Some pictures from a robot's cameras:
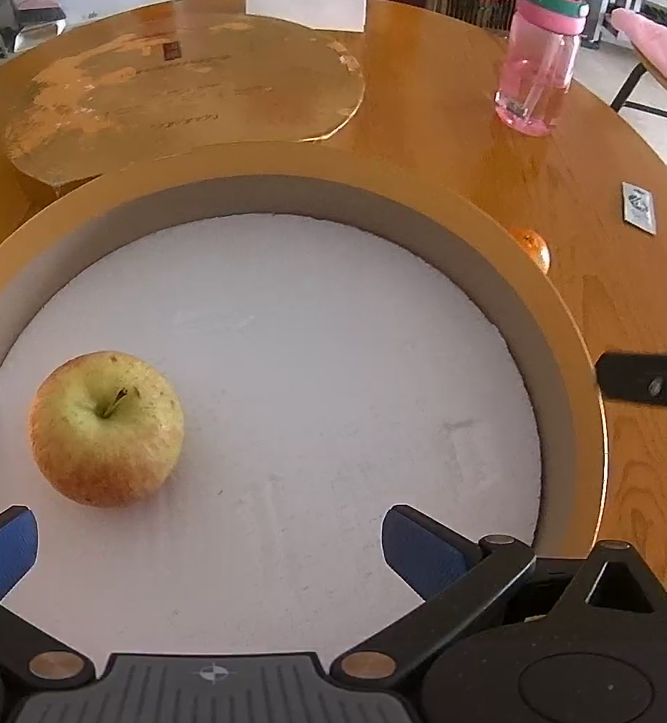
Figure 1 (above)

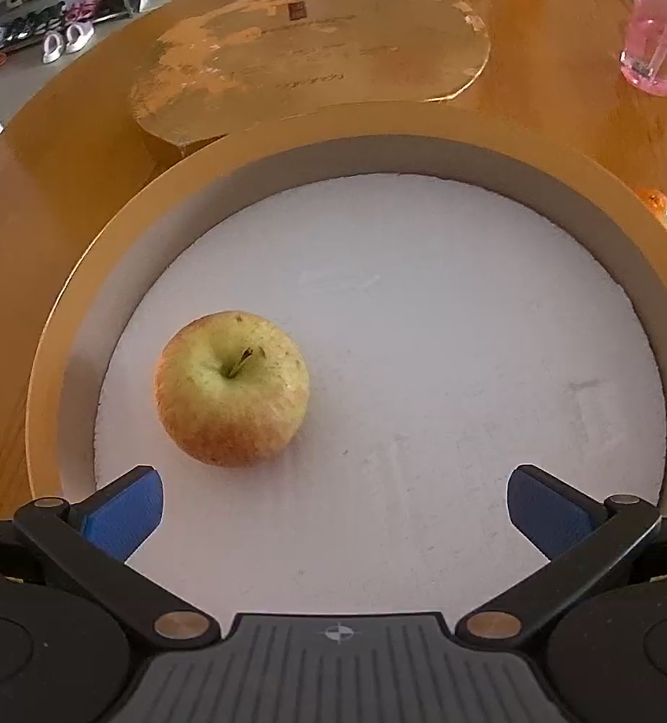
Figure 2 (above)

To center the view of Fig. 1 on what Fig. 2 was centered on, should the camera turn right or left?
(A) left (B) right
A
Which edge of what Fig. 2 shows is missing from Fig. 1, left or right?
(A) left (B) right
A
